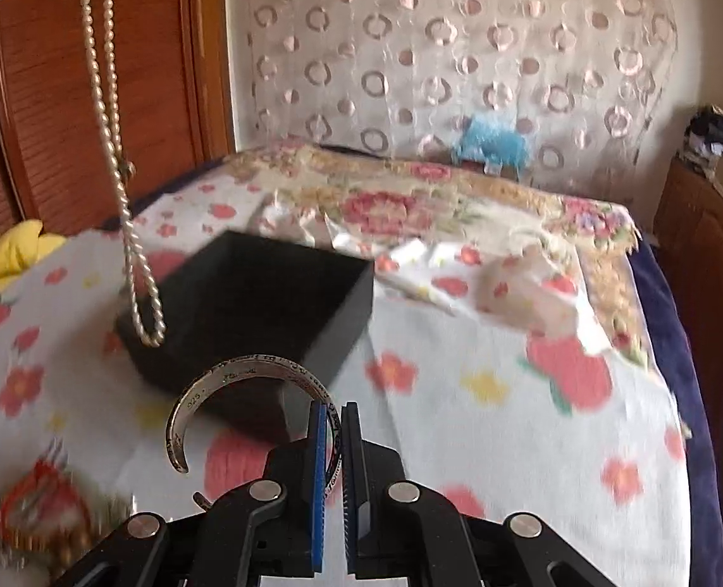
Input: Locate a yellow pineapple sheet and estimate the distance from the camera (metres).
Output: I don't see the yellow pineapple sheet anywhere in the frame.
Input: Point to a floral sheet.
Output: (494, 460)
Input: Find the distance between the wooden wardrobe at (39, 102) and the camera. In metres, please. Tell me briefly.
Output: In this image, the depth of the wooden wardrobe at (39, 102) is roughly 0.611 m.
